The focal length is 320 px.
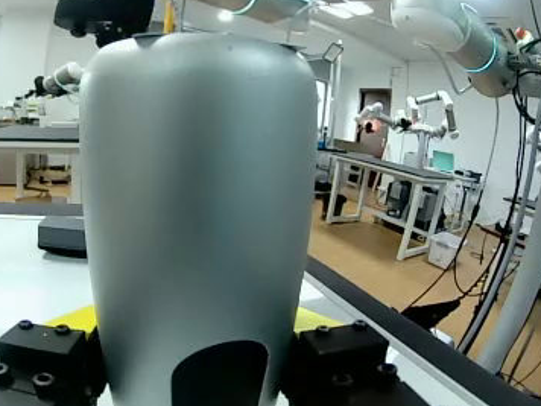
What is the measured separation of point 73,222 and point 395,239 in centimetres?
337.4

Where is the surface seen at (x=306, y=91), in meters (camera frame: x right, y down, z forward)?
(0.009, -0.025, 0.070)

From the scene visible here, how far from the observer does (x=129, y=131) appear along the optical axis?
0.058m

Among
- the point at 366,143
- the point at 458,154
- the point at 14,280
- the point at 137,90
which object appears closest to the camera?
the point at 137,90

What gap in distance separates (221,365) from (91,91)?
7.1 cm

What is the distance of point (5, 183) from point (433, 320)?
3.987 metres

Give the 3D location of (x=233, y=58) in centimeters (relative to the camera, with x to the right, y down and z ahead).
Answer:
(-0.6, -2.8, 5.8)

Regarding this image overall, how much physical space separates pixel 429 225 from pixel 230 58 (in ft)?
12.146

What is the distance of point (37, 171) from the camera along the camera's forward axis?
332.7 cm

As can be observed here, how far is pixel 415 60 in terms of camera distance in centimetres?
525.6

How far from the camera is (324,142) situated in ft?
14.182

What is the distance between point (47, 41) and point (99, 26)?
5.005 metres

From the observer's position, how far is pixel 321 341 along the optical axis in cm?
8.3

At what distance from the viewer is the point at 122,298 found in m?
0.066

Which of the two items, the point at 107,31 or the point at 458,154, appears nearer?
the point at 107,31

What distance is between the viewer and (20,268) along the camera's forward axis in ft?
0.874

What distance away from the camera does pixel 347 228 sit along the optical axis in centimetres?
342.5

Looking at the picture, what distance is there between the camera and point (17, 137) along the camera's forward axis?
1166 mm

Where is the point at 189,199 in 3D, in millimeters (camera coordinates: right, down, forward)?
(-16, -1, 61)

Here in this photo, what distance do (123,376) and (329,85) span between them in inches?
229.42

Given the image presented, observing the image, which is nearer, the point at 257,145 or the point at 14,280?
the point at 257,145

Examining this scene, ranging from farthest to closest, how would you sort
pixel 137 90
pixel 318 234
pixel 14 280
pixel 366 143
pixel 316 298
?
pixel 366 143, pixel 318 234, pixel 316 298, pixel 14 280, pixel 137 90
